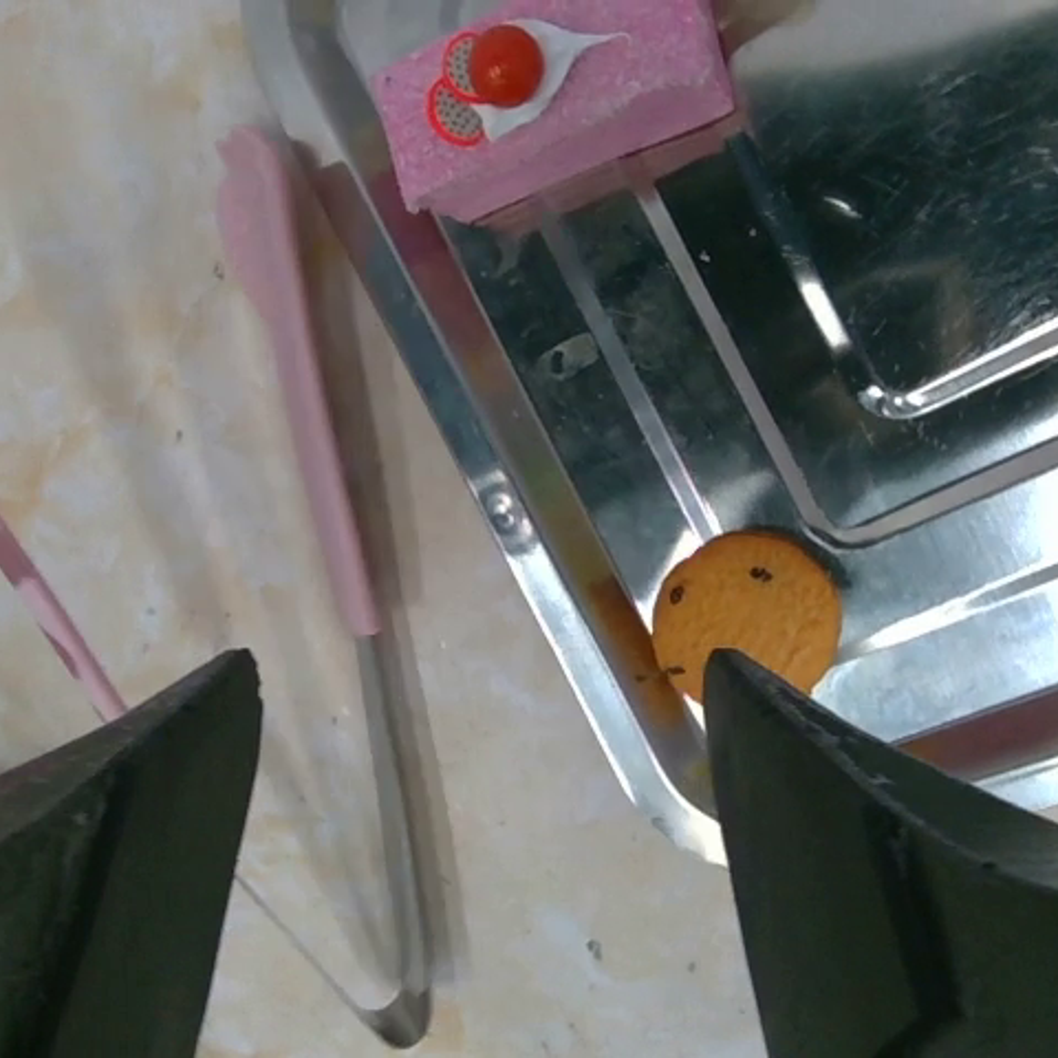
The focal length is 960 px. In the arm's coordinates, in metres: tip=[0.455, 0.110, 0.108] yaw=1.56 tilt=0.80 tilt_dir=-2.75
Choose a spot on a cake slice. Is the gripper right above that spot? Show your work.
Cake slice: at (567, 82)
Going straight down, the gripper lands at: (620, 572)
Gap right in the image ≈ -0.001 m
Gap up in the image ≈ 0.098 m
Image right, in the arm's axes = (cos(yaw), sin(yaw)) = (cos(1.56), sin(1.56)) = (0.011, 1.000)
Image up, in the arm's axes = (-sin(yaw), cos(yaw)) = (-1.000, 0.011)
Move = gap right * image right + gap up * image up = -0.001 * (0.011, 1.000) + 0.098 * (-1.000, 0.011) = (-0.098, 0.000) m
Goal = tip + move = (0.455, 0.110) + (-0.098, 0.000) = (0.357, 0.110) m
Distance to move = sqrt((-0.098)^2 + 0.000^2) = 0.098 m
Lined up (within 0.02 m)? 0.098 >= 0.02, so no
